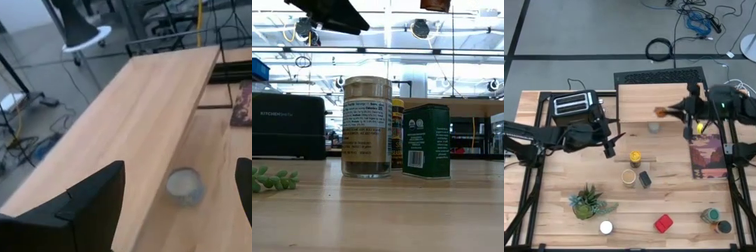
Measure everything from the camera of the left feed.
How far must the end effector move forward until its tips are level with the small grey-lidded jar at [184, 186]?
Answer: 23.0 centimeters
